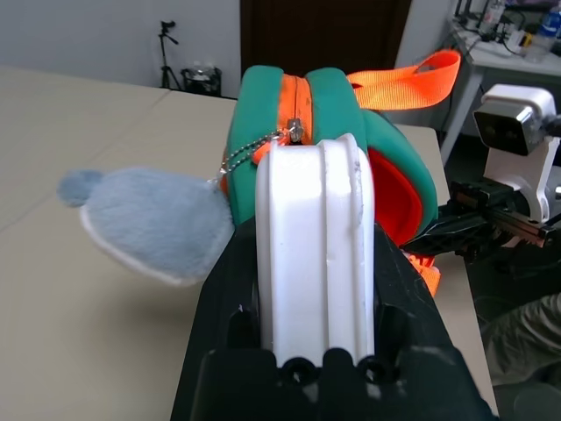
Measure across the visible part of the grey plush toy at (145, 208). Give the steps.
True size: about 5.7 cm
Edges: (124, 263), (160, 171)
Apparent size = sqrt((160 - 124)^2 + (263 - 171)^2) = 99 px
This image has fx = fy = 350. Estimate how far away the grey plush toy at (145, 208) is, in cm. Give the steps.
Distance = focal length * true size / apparent size = 350 * 5.7 / 99 = 20.2 cm
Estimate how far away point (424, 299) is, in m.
0.079
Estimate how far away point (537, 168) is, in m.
0.267
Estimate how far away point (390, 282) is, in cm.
8.3
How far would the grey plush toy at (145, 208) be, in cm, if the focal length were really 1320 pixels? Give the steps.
Distance = focal length * true size / apparent size = 1320 * 5.7 / 99 = 76.0 cm
